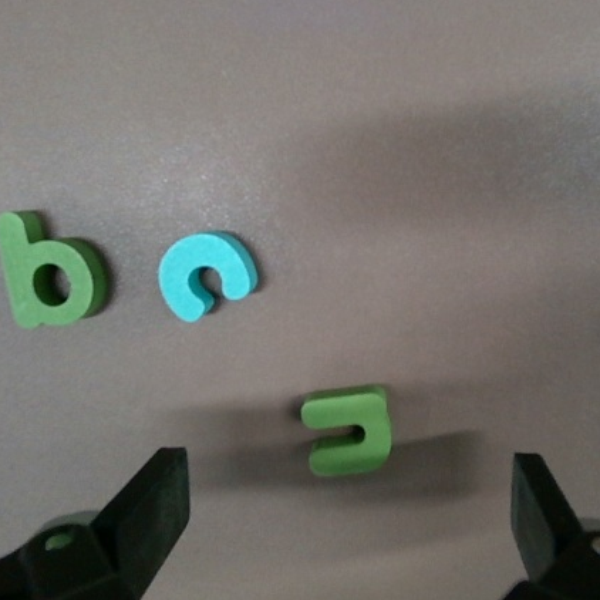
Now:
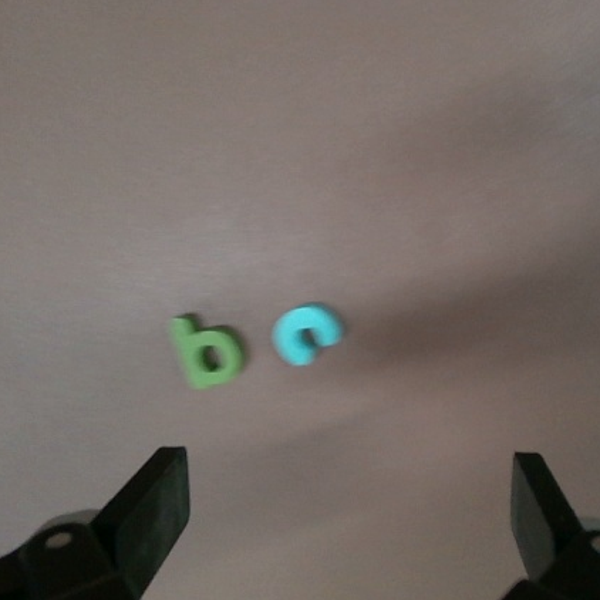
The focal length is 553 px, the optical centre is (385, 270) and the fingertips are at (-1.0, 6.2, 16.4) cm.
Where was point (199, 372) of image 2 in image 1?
[33, 302]
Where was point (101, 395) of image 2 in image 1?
out of view
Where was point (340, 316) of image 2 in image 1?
[257, 259]
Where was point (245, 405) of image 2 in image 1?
[96, 364]
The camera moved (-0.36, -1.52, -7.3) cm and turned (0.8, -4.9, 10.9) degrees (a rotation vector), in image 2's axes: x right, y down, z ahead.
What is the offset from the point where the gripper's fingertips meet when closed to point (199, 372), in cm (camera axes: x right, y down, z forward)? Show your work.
Same point in image 1: (33, 302)
Lens distortion: small
Without the rotation = (33, 302) rotated by (-0.8, 4.9, -10.9) degrees = (108, 367)
Disparity in x = 108 - 199 = -91 px
Pixels from centre = 108 - 385 = -277 px
Depth = (focal length * move right - pixels from centre * move ahead) / disparity = (553 * (-0.36) - (-277) * (-7.3)) / (-91) = (-199.08 - 2022.1) / (-91) = -2221.18 / (-91) = 24.4 cm
Right of the camera = (x - centre x) * depth / focal length = (199 - 385) * 24.4 / 553 = -8.2 cm
Down from the camera = (y - centre y) * depth / focal length = (372 - 270) * 24.4 / 553 = 4.5 cm
Offset = (right, down, depth) - fingertips = (-8.2, 4.5, 24.4) - (-1.0, 6.2, 16.4) = (-7.2, -1.7, 8.0) cm
Is that point where the fingertips would close? no
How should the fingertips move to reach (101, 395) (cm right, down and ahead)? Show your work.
Same point in image 1: out of view, so can't triangulate
Depth: about 24.5 cm
Right of the camera = (x - centre x) * depth / focal length = (101 - 385) * 24.5 / 553 = -12.6 cm
Down from the camera = (y - centre y) * depth / focal length = (395 - 270) * 24.5 / 553 = 5.5 cm
Offset = (right, down, depth) - fingertips = (-12.6, 5.5, 24.5) - (-1.0, 6.2, 16.4) = (-11.6, -0.7, 8.1) cm
Is that point where the fingertips would close? no
